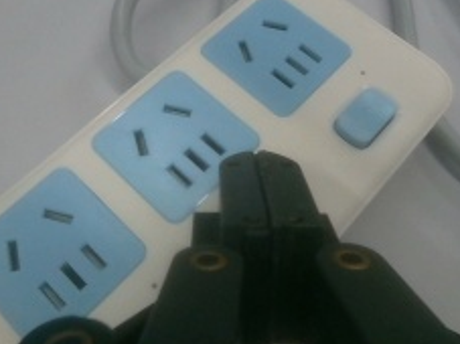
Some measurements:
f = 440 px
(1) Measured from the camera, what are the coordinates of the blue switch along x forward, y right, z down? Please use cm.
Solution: 12.3, 4.2, -1.2
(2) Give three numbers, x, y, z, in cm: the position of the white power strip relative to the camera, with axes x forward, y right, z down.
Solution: 11.1, -2.4, 1.3
